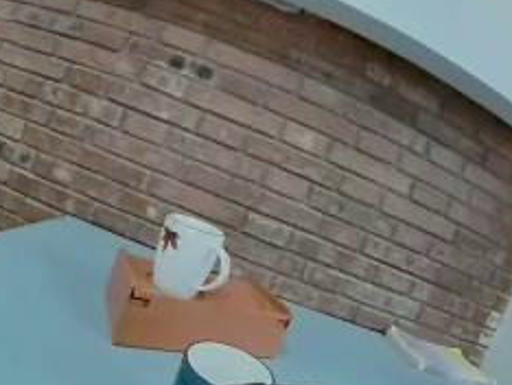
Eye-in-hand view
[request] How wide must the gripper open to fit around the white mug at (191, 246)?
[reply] 86 mm
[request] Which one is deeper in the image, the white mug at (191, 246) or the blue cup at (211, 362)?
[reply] the white mug
